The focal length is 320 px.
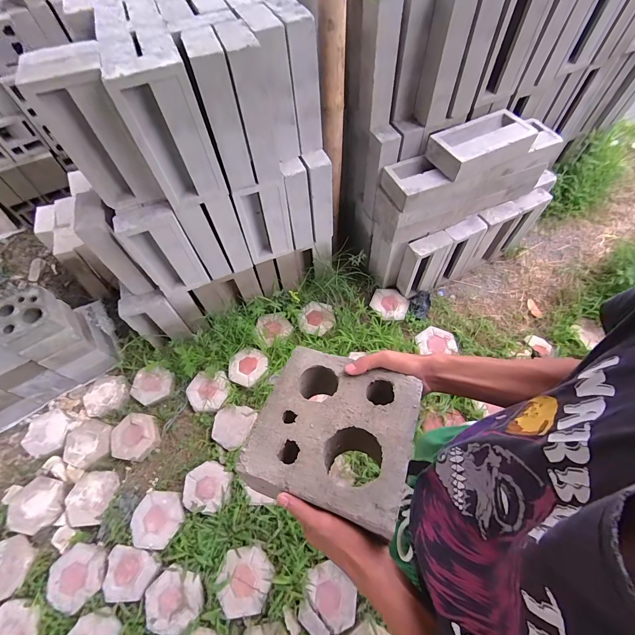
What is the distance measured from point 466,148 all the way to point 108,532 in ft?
6.842

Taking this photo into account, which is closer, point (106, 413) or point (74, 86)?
point (74, 86)

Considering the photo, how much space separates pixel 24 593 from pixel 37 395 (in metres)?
0.763

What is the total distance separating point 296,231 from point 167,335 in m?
0.798

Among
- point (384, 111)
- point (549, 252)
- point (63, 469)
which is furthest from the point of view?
point (549, 252)

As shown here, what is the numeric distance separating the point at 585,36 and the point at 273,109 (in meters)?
1.444

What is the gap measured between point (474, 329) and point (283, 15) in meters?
1.508

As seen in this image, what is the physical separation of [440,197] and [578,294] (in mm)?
999

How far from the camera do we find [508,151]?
4.288ft

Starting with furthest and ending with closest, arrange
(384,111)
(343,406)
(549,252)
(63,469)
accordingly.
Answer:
(549,252), (63,469), (384,111), (343,406)

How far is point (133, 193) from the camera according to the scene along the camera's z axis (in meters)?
1.073

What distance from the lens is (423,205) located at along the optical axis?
1.368m

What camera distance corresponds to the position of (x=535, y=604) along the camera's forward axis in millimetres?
195

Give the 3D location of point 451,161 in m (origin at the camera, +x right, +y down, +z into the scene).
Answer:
(0.526, -0.613, 1.250)

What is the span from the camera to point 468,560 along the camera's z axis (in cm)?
29.4

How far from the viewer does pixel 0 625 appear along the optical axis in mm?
1105

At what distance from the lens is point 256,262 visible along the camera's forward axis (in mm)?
1489

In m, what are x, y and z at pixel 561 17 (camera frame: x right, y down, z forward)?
(0.947, -1.165, 1.231)

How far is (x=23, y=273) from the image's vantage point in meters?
1.898

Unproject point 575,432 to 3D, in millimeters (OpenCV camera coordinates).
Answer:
(183, 82, 225)

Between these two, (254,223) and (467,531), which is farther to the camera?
(254,223)

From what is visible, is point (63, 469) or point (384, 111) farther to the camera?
point (63, 469)

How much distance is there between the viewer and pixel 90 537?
1268 mm
